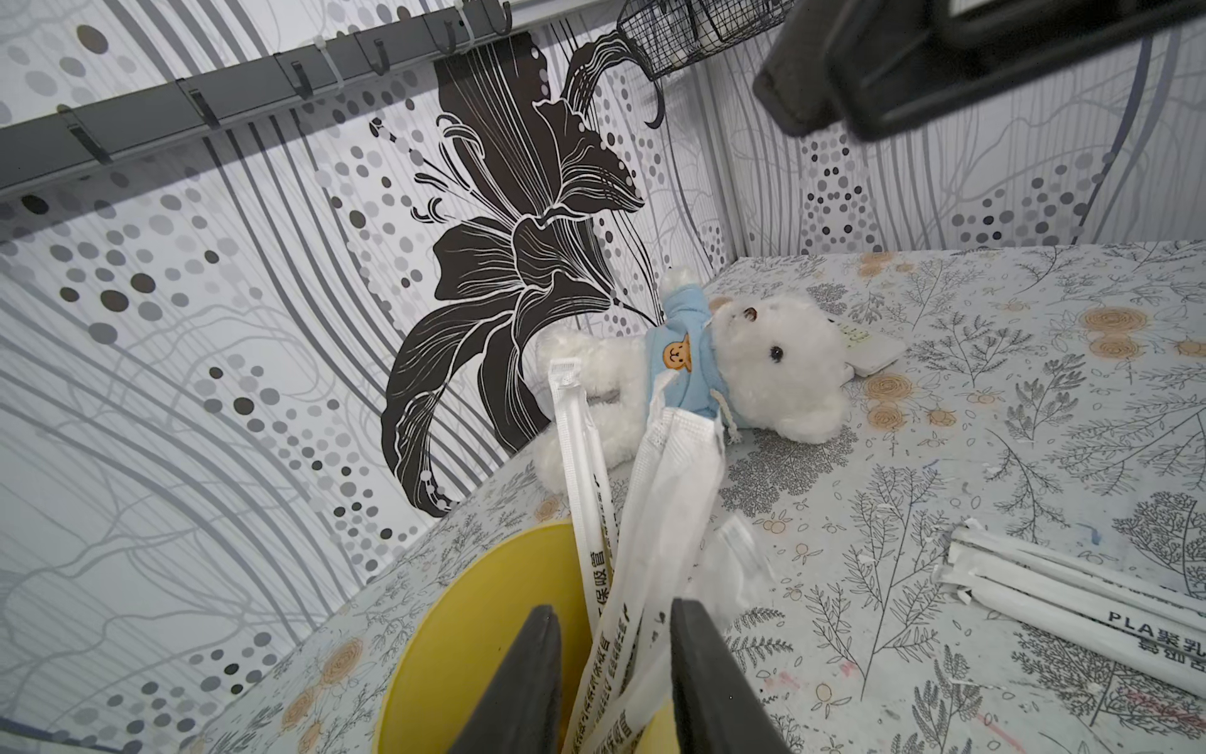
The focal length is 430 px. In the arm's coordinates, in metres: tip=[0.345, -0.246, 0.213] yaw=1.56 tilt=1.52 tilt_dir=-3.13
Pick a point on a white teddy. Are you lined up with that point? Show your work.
White teddy: pixel (777, 372)
Where the gripper would land if it went straight down: below the picture
Gap right in the picture ≈ 0.104 m
Gap up in the picture ≈ 0.258 m
Picture right, in the arm's axes = (cos(yaw), sin(yaw)) = (cos(1.56), sin(1.56)) = (0.011, 1.000)
Picture up, in the arm's axes = (-sin(yaw), cos(yaw)) = (-1.000, 0.011)
Move = gap right × picture right + gap up × picture up = 0.104 × (0.011, 1.000) + 0.258 × (-1.000, 0.011) = (-0.257, 0.107) m
Goal = tip + move = (0.345, -0.246) + (-0.257, 0.107) = (0.088, -0.139) m
Distance to move = √((-0.257)² + 0.107²) = 0.278 m
Lined up (within 0.02 m)? 0.278 ≥ 0.02, so no
